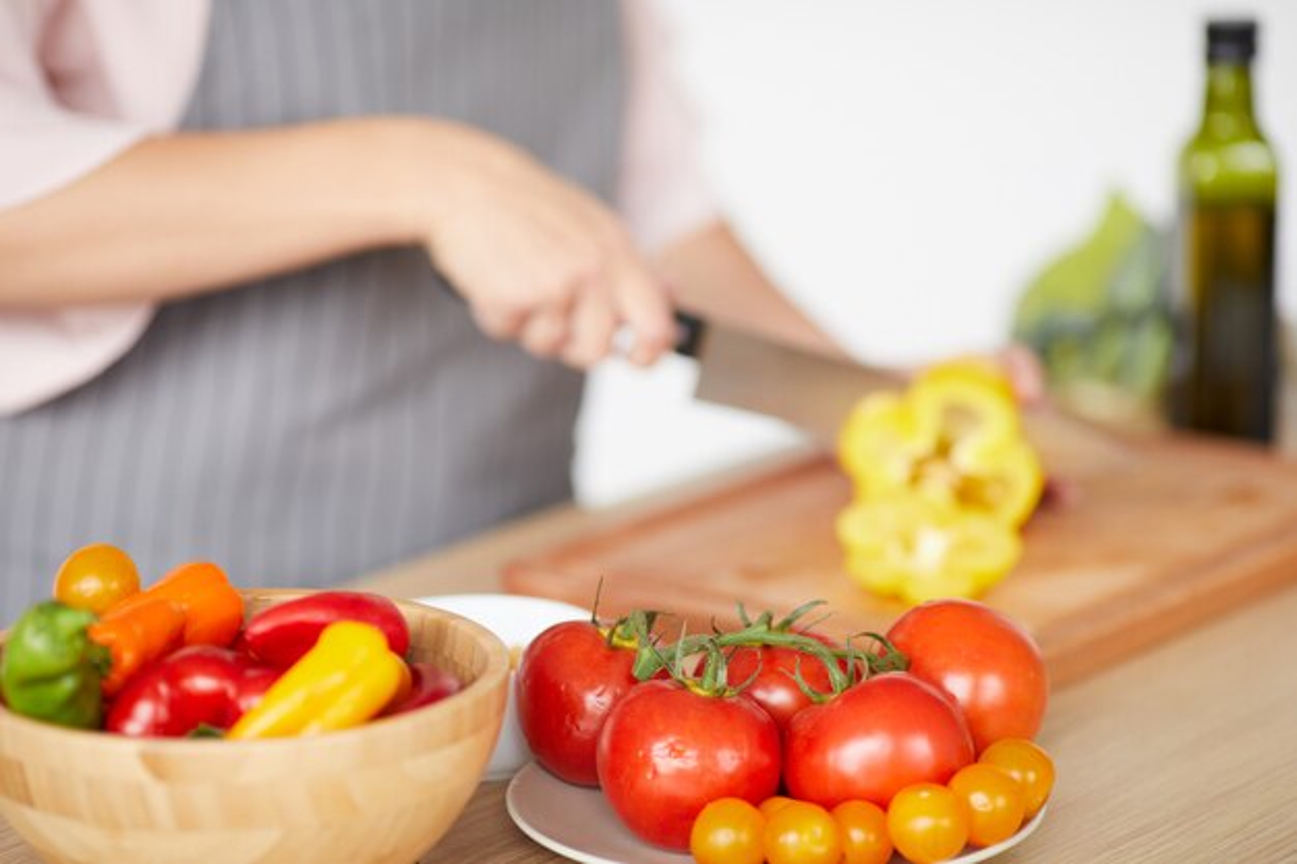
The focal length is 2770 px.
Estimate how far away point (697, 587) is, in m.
1.30
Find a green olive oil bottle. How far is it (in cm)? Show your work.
Location: (1227, 257)
Edge pixels: (1223, 432), (1227, 21)
Span in pixels = sqrt((1227 - 1223)^2 + (432 - 21)^2) = 411 px
True span: about 22.1 cm
Depth = focal length * true span / span in pixels = 2770 * 22.1 / 411 = 148.9 cm
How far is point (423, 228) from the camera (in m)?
1.26
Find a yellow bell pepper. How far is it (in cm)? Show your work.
Location: (945, 444)
Edge pixels: (844, 425), (1039, 461)
Span in pixels = sqrt((1039 - 844)^2 + (461 - 425)^2) = 198 px
True span: about 10.0 cm
Depth = focal length * true span / span in pixels = 2770 * 10.0 / 198 = 139.9 cm
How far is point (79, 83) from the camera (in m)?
1.32
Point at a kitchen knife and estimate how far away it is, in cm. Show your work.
Location: (842, 388)
Edge pixels: (676, 351), (1128, 454)
Span in pixels = sqrt((1128 - 676)^2 + (454 - 351)^2) = 464 px
True span: about 23.6 cm
Depth = focal length * true span / span in pixels = 2770 * 23.6 / 464 = 140.9 cm
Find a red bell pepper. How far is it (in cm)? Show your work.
Location: (189, 693)
Edge pixels: (108, 717), (276, 670)
Span in pixels = sqrt((276 - 108)^2 + (717 - 670)^2) = 174 px
True span: about 5.6 cm
Depth = focal length * true span / span in pixels = 2770 * 5.6 / 174 = 89.1 cm
